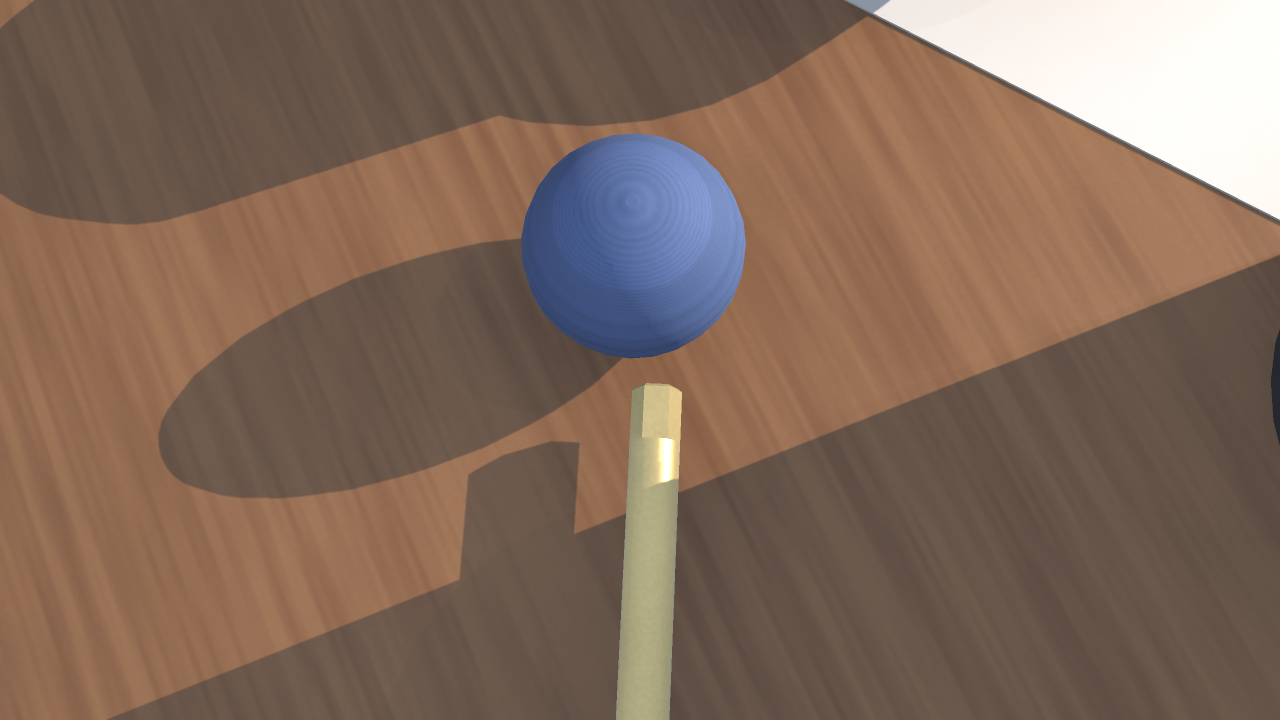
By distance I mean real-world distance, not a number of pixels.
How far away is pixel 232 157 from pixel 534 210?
74mm

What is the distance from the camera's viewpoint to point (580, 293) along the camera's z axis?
223 millimetres

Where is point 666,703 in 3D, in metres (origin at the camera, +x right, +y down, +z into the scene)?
(0.004, 0.057, 0.221)

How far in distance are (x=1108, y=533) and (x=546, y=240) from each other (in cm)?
11.5

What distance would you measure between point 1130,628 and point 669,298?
0.335ft

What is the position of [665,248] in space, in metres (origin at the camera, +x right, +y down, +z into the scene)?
(0.004, -0.018, 0.219)

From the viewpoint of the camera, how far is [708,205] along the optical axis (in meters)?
0.22

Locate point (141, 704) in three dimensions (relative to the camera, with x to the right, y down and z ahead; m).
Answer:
(-0.088, 0.061, 0.236)

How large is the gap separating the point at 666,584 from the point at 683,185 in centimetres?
6.7

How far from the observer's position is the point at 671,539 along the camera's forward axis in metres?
0.23

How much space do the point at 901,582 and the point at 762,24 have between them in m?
0.12

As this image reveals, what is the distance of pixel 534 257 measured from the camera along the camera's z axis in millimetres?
228

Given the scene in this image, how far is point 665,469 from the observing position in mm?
230

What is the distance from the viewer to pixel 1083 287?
256 mm

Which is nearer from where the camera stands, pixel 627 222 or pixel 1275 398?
pixel 627 222

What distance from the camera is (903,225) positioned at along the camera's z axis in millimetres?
260

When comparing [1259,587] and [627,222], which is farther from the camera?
[1259,587]

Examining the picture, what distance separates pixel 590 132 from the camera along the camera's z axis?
0.874 feet

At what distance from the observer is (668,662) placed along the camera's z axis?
223 mm

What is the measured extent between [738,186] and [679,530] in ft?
0.23
